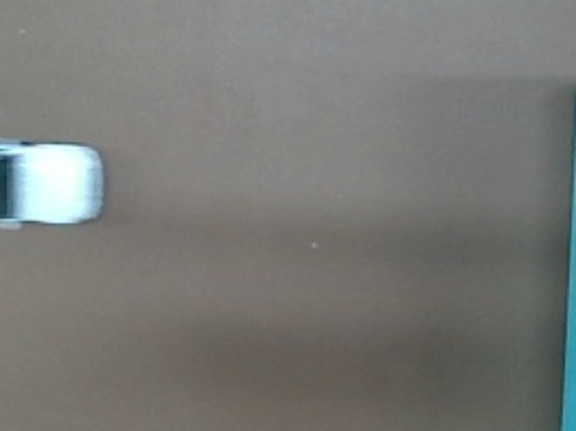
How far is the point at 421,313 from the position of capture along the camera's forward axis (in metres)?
0.581

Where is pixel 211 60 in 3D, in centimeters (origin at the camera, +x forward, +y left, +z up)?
(55.7, 5.0, 10.2)

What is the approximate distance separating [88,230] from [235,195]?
103 millimetres

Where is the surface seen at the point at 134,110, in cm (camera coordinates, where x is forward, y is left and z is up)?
(56.4, 10.1, 7.0)

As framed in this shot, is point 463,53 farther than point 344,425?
No

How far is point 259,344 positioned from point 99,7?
250 mm

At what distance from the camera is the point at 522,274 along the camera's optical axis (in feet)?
1.885

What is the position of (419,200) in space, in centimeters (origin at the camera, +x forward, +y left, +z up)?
(56.9, -8.8, 1.0)

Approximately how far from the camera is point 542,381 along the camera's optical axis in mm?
586

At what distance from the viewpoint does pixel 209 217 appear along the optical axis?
0.574 metres

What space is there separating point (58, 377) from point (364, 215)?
0.790 ft

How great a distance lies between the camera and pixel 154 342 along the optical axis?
58.8 cm

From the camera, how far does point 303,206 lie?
1.873ft

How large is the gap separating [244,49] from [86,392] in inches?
10.29

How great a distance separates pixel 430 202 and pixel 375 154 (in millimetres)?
49

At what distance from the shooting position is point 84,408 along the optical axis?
59.6cm

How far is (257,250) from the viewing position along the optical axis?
57.6cm

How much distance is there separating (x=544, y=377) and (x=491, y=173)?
0.148 metres

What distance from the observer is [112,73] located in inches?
22.05
